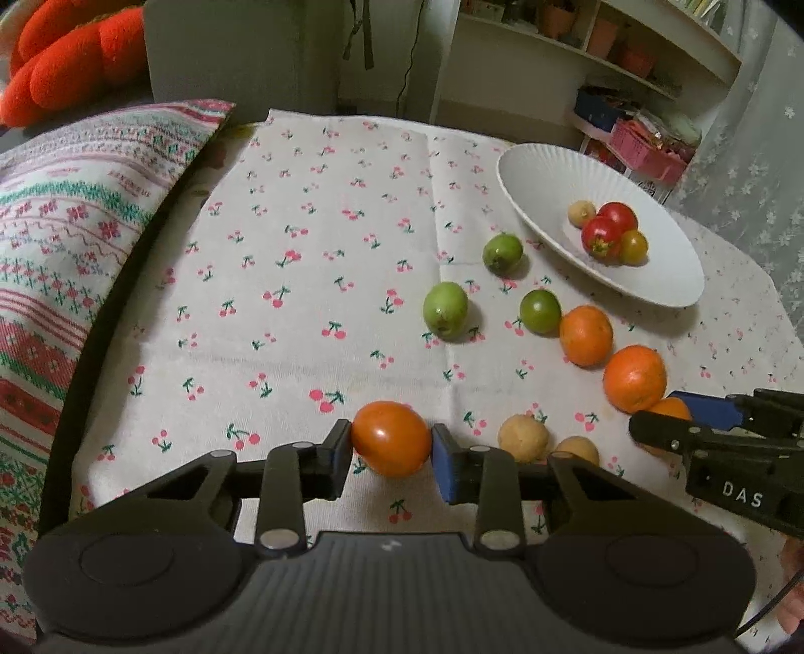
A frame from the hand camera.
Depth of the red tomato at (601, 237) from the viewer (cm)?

25.6 cm

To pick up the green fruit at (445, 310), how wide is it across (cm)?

2.5 cm

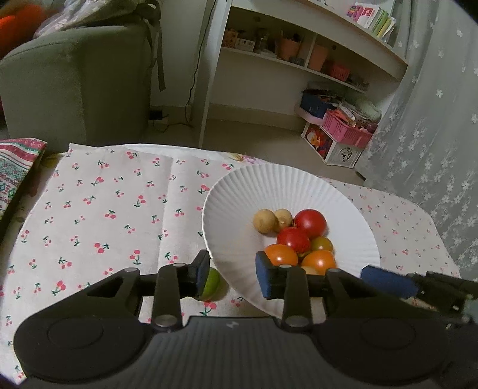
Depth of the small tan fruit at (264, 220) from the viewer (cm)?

23.7 cm

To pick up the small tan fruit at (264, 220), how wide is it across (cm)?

2.8 cm

